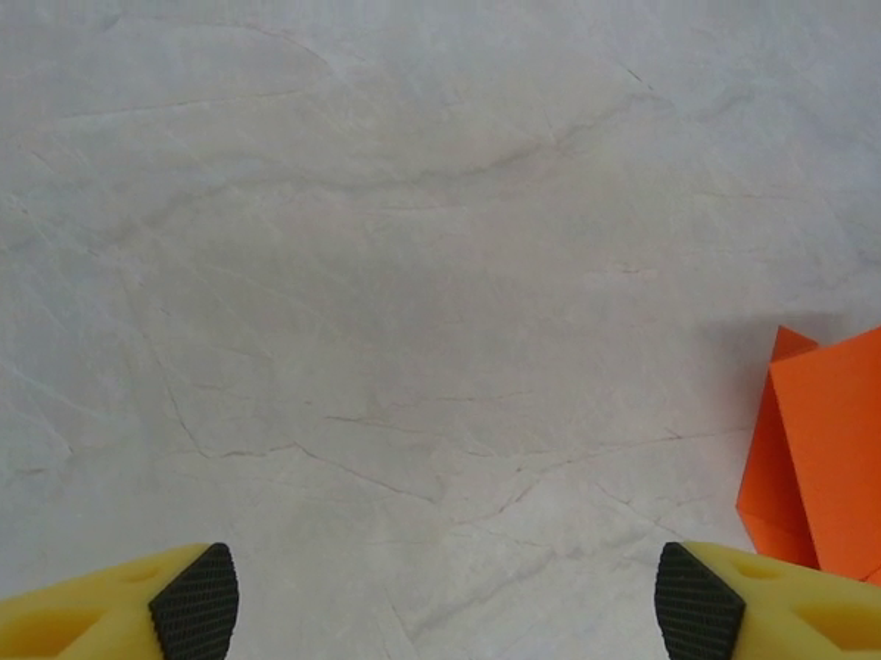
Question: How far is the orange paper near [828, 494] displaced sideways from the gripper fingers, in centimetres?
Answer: My estimate is 16.1 centimetres to the right.

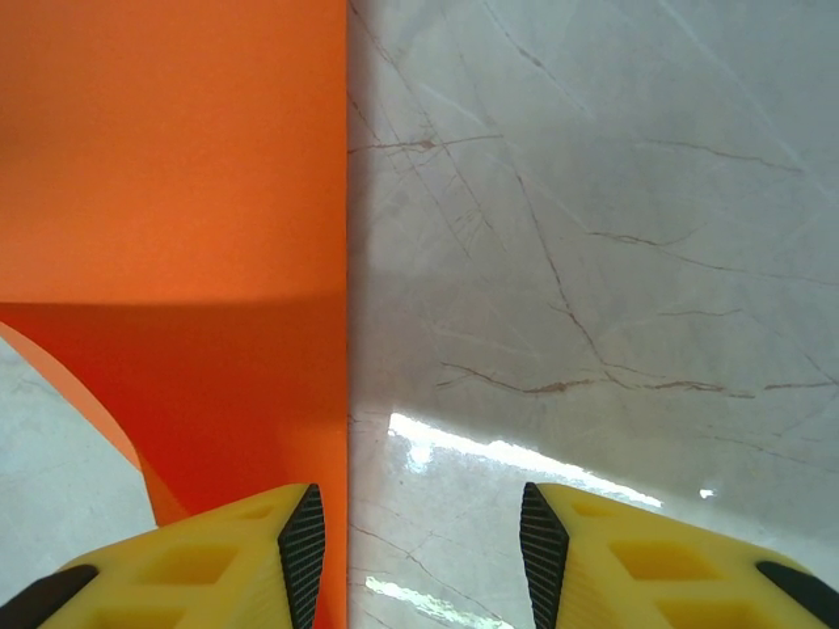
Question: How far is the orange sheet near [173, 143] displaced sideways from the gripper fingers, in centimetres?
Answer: My estimate is 5.6 centimetres to the left.

